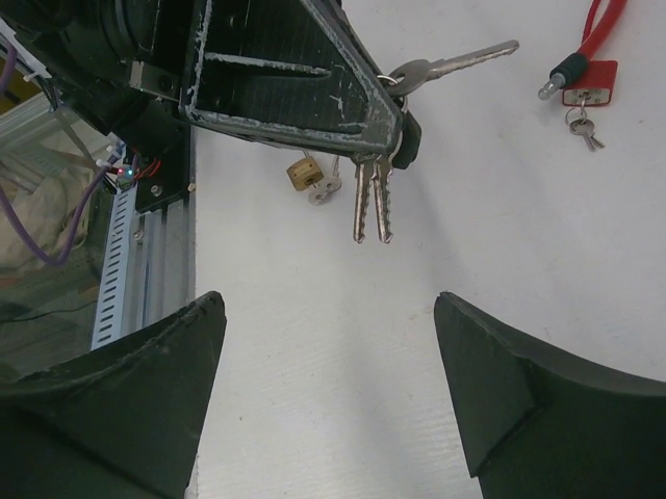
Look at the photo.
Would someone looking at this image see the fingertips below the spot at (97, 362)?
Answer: No.
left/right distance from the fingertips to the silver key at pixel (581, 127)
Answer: 194 millimeters right to line up with the silver key at pixel (581, 127).
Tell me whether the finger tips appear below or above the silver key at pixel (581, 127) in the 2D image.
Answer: In the 2D image, the finger tips are below the silver key at pixel (581, 127).
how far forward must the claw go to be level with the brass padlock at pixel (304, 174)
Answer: Something like 221 millimeters.
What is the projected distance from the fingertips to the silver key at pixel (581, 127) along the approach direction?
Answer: Roughly 194 millimeters ahead of the tips.
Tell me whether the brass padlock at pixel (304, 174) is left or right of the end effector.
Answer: I'm going with left.
